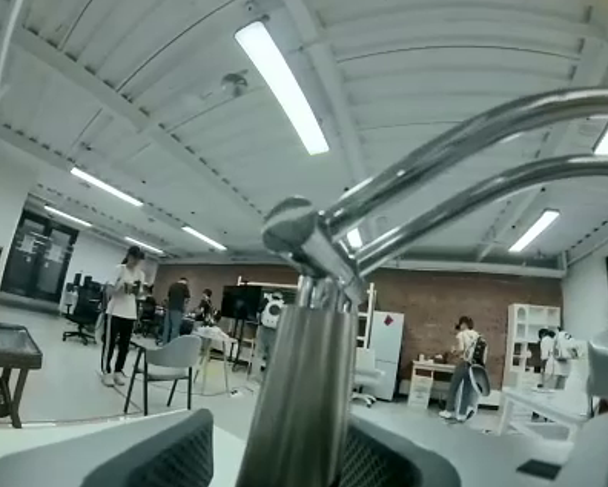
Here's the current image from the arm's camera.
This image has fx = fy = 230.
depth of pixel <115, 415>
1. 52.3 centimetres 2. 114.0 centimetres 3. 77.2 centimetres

2. 114.0 centimetres

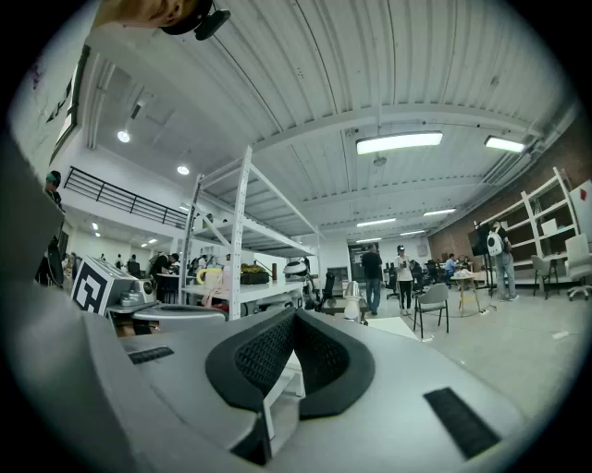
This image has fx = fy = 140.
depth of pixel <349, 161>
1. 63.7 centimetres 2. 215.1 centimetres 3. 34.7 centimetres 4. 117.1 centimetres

2. 215.1 centimetres

